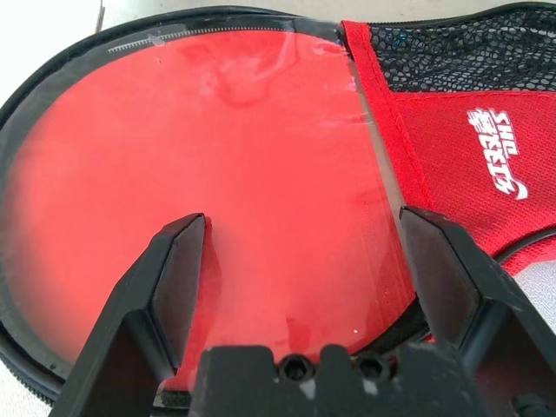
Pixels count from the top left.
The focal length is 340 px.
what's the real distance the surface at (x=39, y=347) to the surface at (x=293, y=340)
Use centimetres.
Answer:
9
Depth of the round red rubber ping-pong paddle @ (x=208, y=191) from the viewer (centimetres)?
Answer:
14
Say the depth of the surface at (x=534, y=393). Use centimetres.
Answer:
6
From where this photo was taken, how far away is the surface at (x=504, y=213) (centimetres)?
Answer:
13
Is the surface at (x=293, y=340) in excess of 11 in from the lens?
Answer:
No.
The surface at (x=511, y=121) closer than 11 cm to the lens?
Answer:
No.
